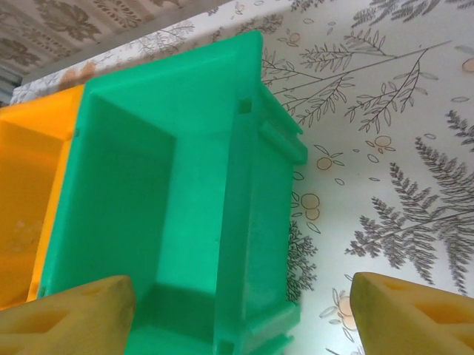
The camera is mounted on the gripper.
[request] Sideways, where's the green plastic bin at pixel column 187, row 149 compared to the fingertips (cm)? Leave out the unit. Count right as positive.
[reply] -4.1
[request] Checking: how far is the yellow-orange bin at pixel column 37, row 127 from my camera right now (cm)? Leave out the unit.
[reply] 23.9
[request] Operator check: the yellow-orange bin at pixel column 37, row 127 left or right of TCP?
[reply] left
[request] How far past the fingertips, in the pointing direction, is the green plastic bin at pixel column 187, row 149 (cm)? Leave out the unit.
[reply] 14.5
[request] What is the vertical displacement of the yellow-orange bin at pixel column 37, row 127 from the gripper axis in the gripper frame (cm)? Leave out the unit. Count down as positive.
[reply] -0.8
